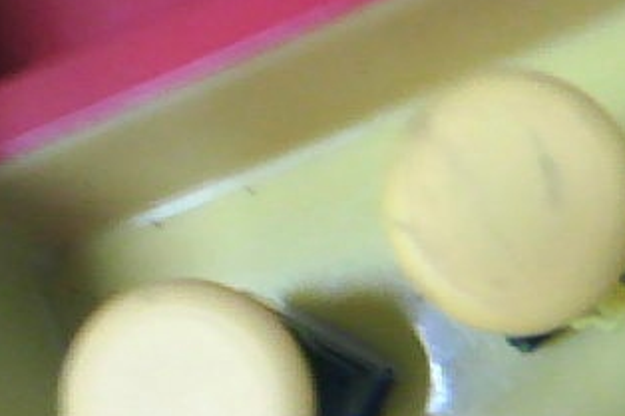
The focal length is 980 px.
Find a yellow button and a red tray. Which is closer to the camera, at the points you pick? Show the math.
Yellow button: at (186, 383), depth ≈ 14.5 cm
Red tray: at (8, 4), depth ≈ 22.9 cm
Compare the depths: 14.5 < 22.9
Closer: yellow button
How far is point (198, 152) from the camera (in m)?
0.214
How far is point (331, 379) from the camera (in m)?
0.183
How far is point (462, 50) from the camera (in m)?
0.211
